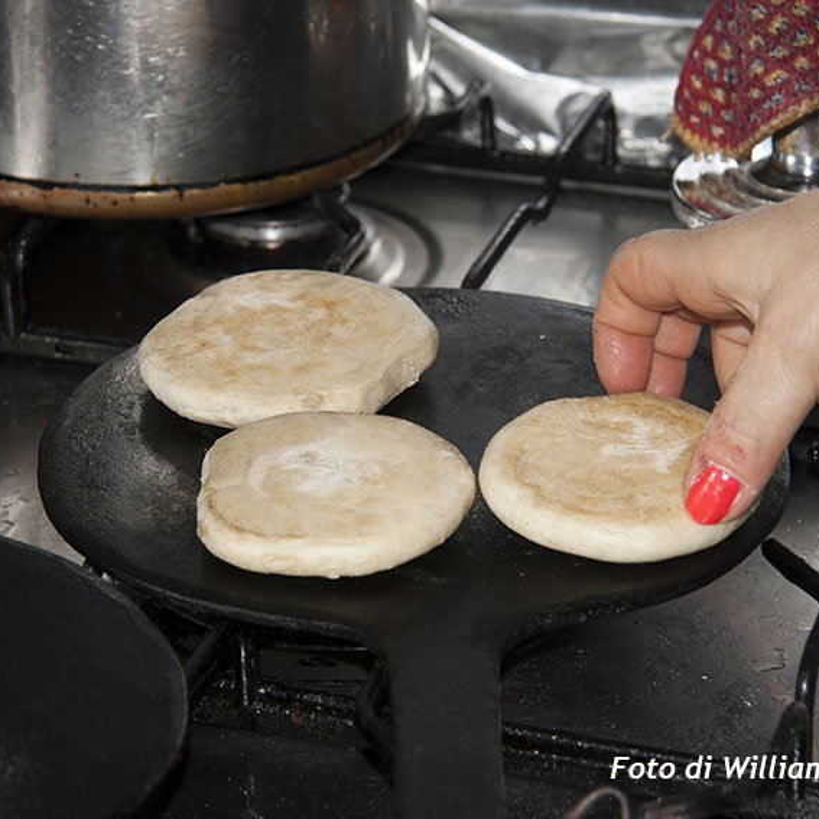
What is the length of the dough disc located at (286, 348) at its widest or tallest, whichever is longer (millimetres)? Roughly is fine.

98

Where along the depth axis is the dough disc located at (286, 348), counting from the camera (millimetres)? Roughly is fine.

702

